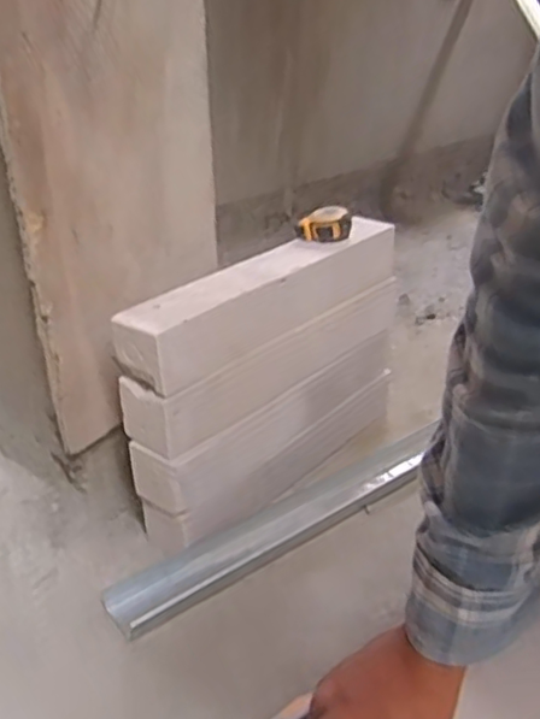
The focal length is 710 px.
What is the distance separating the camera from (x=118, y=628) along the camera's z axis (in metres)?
1.02

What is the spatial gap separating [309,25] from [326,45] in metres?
0.11

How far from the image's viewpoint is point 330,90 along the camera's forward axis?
100.11 inches

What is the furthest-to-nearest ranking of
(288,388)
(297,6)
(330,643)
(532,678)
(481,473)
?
(297,6) > (288,388) > (330,643) > (532,678) > (481,473)

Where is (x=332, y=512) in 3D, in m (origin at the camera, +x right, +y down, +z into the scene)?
(0.109, 0.267, 1.212)

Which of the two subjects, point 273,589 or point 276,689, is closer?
point 276,689

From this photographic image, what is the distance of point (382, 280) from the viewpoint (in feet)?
4.46

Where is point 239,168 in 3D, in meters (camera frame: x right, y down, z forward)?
(-0.088, -0.593, 2.290)

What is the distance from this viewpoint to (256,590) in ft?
3.56

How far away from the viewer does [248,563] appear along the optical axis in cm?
111.1

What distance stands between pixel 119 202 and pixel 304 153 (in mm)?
1494

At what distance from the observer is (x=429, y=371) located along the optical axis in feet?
5.50

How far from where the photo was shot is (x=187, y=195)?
1.18 metres

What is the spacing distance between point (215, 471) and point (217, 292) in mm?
278

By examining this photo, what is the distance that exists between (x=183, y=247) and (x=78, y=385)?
0.28m

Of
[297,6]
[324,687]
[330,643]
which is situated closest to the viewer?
[324,687]

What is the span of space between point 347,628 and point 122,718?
331mm

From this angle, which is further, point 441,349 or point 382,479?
point 441,349

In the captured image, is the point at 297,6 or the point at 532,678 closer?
the point at 532,678

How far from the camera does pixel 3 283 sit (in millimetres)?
1204

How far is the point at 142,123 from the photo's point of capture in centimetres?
108.8

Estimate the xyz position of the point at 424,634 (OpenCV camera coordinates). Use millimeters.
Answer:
(89, 159, 392)

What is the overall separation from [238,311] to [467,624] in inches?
29.30
